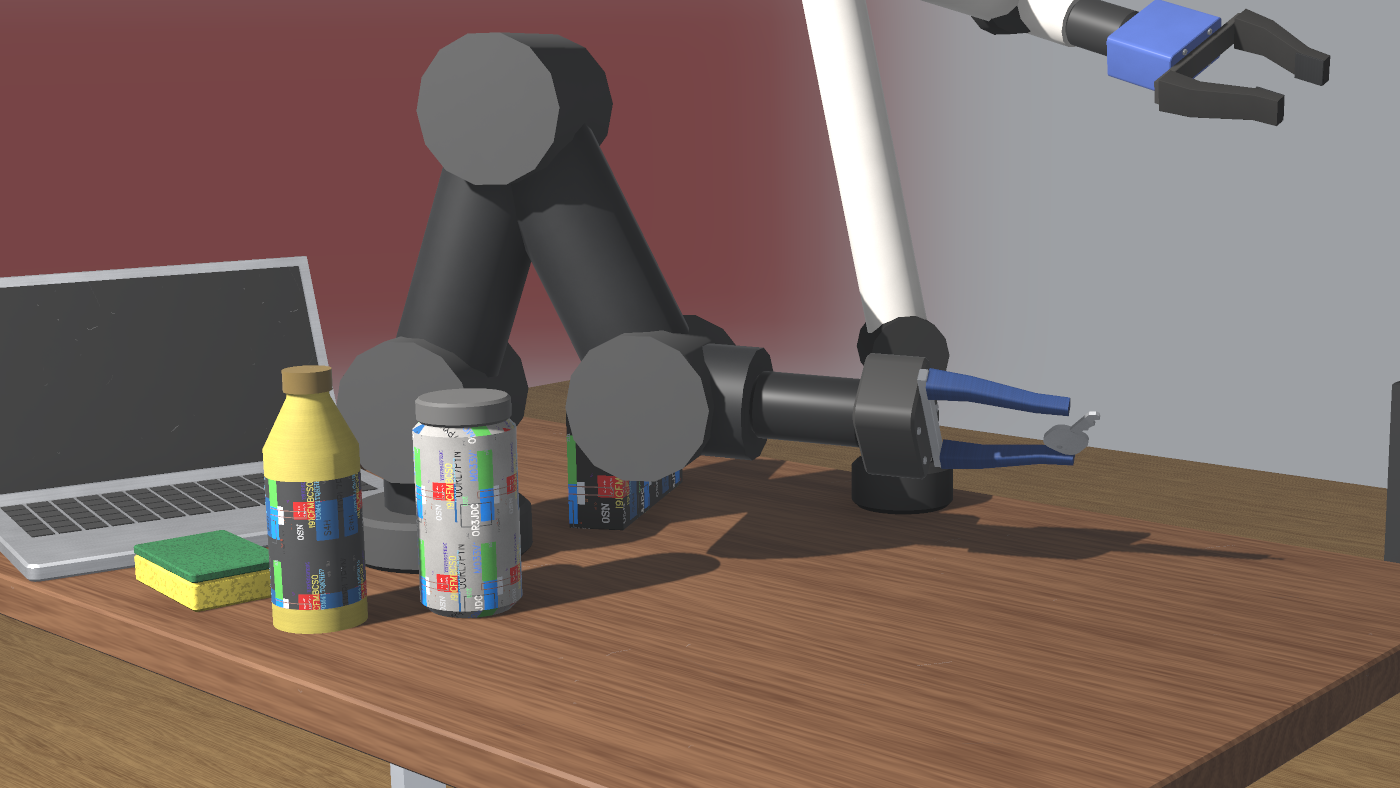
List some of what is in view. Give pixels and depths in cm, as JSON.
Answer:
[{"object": "laptop", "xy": [144, 406], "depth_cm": 151.0}, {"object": "jar", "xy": [467, 502], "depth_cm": 114.2}]

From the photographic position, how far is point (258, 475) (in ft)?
5.00

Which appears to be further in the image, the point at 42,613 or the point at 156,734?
the point at 156,734

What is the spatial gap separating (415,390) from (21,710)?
2.87m

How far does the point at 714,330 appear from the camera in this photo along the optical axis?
1.29m

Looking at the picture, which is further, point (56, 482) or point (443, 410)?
point (56, 482)

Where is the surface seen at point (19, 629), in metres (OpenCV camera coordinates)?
(-1.585, 0.549, 4.337)

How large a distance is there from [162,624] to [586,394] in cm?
30.5

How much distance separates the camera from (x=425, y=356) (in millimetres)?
1242

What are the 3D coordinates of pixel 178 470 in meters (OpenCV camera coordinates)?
(-0.423, 0.062, 1.509)

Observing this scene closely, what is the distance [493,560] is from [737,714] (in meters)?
0.24

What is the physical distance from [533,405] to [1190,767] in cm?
628.6

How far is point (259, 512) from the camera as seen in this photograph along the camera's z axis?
1400 mm

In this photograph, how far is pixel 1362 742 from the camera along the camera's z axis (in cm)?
345.8

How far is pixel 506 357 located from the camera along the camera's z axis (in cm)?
132.1

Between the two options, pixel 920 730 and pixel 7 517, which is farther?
pixel 7 517

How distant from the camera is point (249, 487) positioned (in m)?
1.48

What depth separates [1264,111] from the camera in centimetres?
140.0
